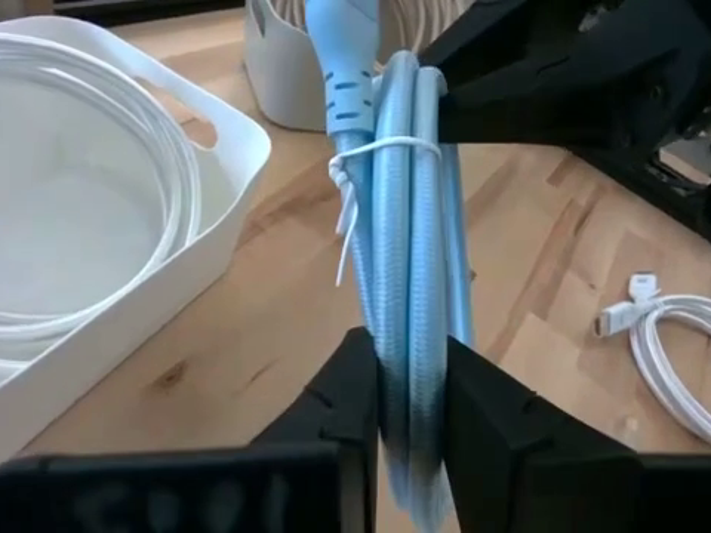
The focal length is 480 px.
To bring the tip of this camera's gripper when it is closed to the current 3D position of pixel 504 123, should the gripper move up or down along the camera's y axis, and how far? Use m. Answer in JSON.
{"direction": "up", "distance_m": 0.065}

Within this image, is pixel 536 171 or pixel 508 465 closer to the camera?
pixel 508 465

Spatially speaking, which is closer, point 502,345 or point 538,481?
point 538,481

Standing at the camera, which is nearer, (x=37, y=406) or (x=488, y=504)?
(x=488, y=504)

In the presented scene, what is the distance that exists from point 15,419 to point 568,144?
21.2 centimetres

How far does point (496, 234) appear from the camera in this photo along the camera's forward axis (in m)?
0.379

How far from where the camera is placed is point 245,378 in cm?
23.3

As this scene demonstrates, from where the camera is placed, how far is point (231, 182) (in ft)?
0.818

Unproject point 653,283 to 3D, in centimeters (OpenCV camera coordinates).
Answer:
(24.6, 1.4, 38.6)

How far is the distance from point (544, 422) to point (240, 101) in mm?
378

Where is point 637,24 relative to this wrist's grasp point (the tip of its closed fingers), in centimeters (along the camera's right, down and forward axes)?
(6.2, -8.5, 1.7)

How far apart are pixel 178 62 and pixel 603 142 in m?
0.354

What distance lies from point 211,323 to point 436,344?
0.184 meters

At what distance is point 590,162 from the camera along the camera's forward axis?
0.525m

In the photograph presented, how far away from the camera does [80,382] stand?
0.195m

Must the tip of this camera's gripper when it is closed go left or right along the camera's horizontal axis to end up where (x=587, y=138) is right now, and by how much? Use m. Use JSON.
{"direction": "right", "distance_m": 0.065}

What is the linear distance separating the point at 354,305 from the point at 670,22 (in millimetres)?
202

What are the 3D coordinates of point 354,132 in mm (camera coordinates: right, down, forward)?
(0, -27, 98)

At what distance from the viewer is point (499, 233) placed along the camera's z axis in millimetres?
382

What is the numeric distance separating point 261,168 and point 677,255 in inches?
16.57

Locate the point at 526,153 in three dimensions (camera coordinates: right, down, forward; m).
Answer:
(0.177, -0.117, 0.491)

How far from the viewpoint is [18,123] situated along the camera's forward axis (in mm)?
242

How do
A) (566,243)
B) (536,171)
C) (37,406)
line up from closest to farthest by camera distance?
1. (37,406)
2. (566,243)
3. (536,171)

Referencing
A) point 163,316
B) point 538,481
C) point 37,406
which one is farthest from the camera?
point 163,316

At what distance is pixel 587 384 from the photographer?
0.990ft

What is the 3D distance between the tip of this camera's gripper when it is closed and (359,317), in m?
0.171

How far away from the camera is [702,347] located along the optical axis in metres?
0.365
